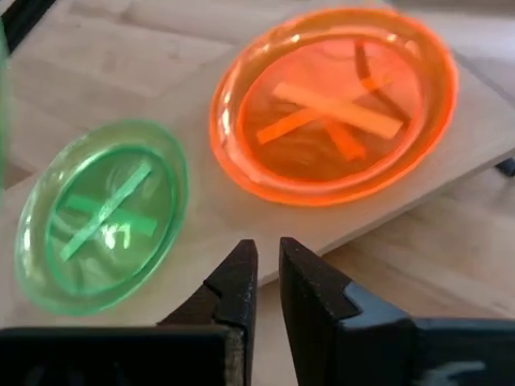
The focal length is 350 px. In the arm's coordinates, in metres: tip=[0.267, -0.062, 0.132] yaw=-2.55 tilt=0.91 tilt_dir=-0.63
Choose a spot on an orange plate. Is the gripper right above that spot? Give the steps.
Orange plate: pixel (336, 97)
Going straight down, the gripper lands at: (340, 315)
Offset right in the image: about 0.022 m
Offset up in the image: about 0.136 m
Image right, in the arm's axes = (cos(yaw), sin(yaw)) = (cos(-2.55), sin(-2.55)) = (-0.830, -0.558)
Image up, in the arm's axes = (-sin(yaw), cos(yaw)) = (0.558, -0.830)
Move = offset right * image right + offset up * image up = 0.022 * (-0.830, -0.558) + 0.136 * (0.558, -0.830) = (0.058, -0.125) m
Goal = tip + move = (0.267, -0.062) + (0.058, -0.125) = (0.325, -0.187) m
Length of the move = sqrt(0.058^2 + (-0.125)^2) = 0.138 m
Lined up (within 0.02 m)? 0.138 >= 0.02, so no
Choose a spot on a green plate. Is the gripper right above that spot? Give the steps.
Green plate: pixel (102, 219)
Going straight down, the gripper lands at: (340, 315)
Offset right in the image: about -0.171 m
Offset up in the image: about 0.077 m
Image right, in the arm's axes = (cos(yaw), sin(yaw)) = (cos(-2.55), sin(-2.55)) = (-0.830, -0.558)
Image up, in the arm's axes = (-sin(yaw), cos(yaw)) = (0.558, -0.830)
Move = offset right * image right + offset up * image up = -0.171 * (-0.830, -0.558) + 0.077 * (0.558, -0.830) = (0.185, 0.032) m
Goal = tip + move = (0.267, -0.062) + (0.185, 0.032) = (0.452, -0.030) m
Length of the move = sqrt(0.185^2 + 0.032^2) = 0.188 m
Lined up (within 0.02 m)? 0.188 >= 0.02, so no
